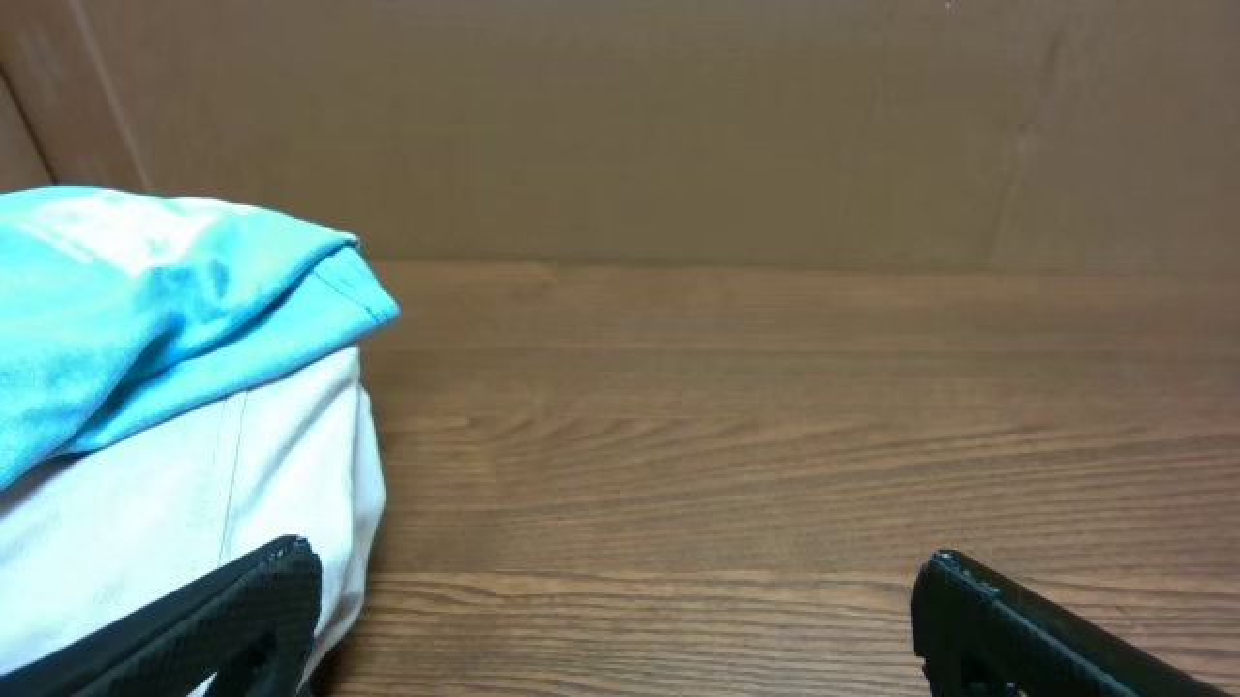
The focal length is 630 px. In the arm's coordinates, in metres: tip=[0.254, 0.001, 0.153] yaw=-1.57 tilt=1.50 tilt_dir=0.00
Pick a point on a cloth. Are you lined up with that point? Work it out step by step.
Cloth: pixel (179, 297)
Where the gripper would land if lowered straight down: below the picture
Error right in the picture ≈ -0.187 m
Error up in the picture ≈ 0.175 m
Picture right, in the arm's axes = (cos(yaw), sin(yaw)) = (cos(-1.57), sin(-1.57)) = (0.001, -1.000)
Picture up, in the arm's axes = (-sin(yaw), cos(yaw)) = (1.000, 0.001)
Move = error right × picture right + error up × picture up = -0.187 × (0.001, -1.000) + 0.175 × (1.000, 0.001) = (0.175, 0.187) m
Goal = tip + move = (0.254, 0.001) + (0.175, 0.187) = (0.429, 0.188) m
Distance to move = √(0.175² + 0.187²) = 0.256 m
Lined up (within 0.02 m)? 0.256 ≥ 0.02, so no
